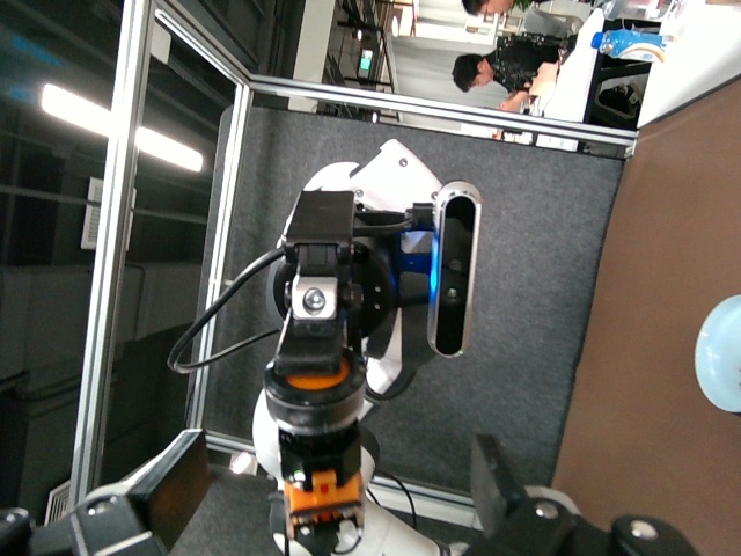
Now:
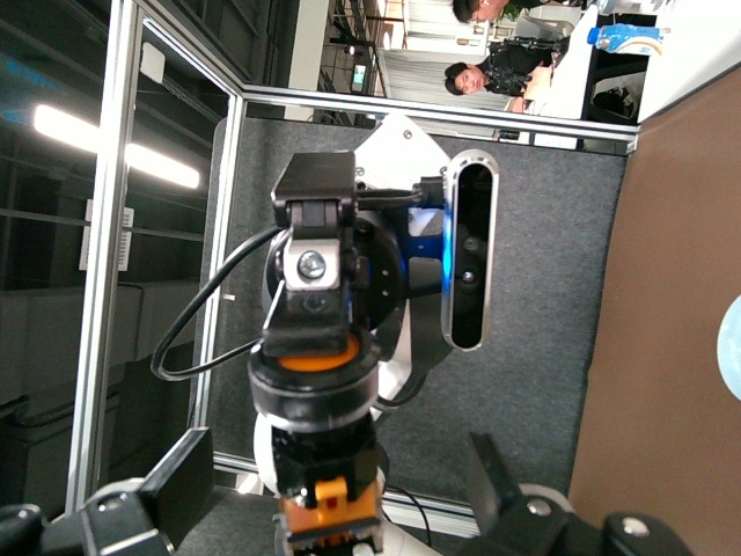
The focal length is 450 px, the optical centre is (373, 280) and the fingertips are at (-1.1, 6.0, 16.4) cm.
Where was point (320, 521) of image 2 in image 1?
[315, 502]
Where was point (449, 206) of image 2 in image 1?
[437, 231]
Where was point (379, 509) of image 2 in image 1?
[362, 493]
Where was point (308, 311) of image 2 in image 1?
[310, 334]
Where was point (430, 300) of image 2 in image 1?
[419, 309]
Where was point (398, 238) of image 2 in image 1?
[391, 256]
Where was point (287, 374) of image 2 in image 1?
[293, 391]
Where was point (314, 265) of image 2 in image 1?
[316, 299]
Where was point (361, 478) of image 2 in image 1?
[348, 470]
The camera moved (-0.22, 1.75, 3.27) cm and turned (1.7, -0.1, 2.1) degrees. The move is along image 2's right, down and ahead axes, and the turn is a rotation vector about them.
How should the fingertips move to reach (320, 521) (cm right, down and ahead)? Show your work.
Match in image 1: (315, 502)
Lens distortion: small
Corrected for the turn = (315, 502) rotated by (-1.7, 0.1, -2.1) degrees = (323, 521)
Disparity in x = 323 - 320 = 3 px, too small to triangulate
Estimated depth ≈ 20.9 cm
Right of the camera = (x - centre x) · depth / focal length = (320 - 373) · 20.9 / 450 = -2.5 cm
Down from the camera = (y - centre y) · depth / focal length = (521 - 280) · 20.9 / 450 = 11.2 cm
From the fingertips = (right, down, depth) - fingertips = (-2.5, 11.2, 20.9) - (-1.1, 6.0, 16.4) = (-1.4, 5.2, 4.5) cm
Is that point where the fingertips would close? no
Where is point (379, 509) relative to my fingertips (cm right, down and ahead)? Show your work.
Match in image 1: (362, 493)
Lens distortion: small
Corrected for the turn = (362, 493) rotated by (-1.7, 0.1, -2.1) degrees = (371, 510)
Disparity in x = 371 - 379 = -8 px, too small to triangulate
Estimated depth ≈ 22.2 cm
Right of the camera = (x - centre x) · depth / focal length = (379 - 373) · 22.2 / 450 = 0.3 cm
Down from the camera = (y - centre y) · depth / focal length = (509 - 280) · 22.2 / 450 = 11.3 cm
From the fingertips = (right, down, depth) - fingertips = (0.3, 11.3, 22.2) - (-1.1, 6.0, 16.4) = (1.4, 5.3, 5.8) cm
Is that point where the fingertips would close? no
